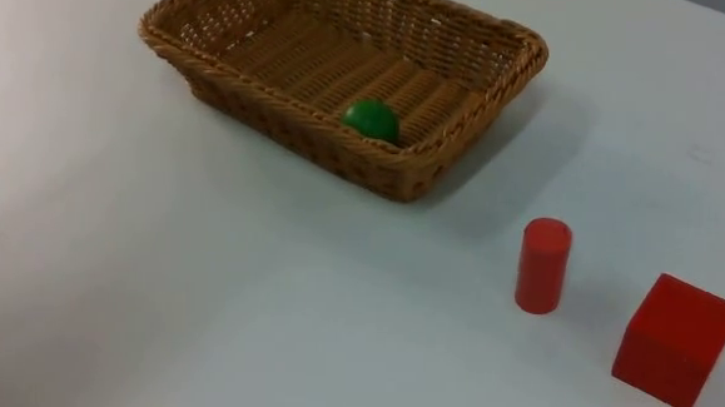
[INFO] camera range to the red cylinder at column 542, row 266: 45.2 centimetres
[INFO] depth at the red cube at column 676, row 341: 40.5 centimetres
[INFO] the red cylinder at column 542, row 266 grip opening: 2.8 centimetres
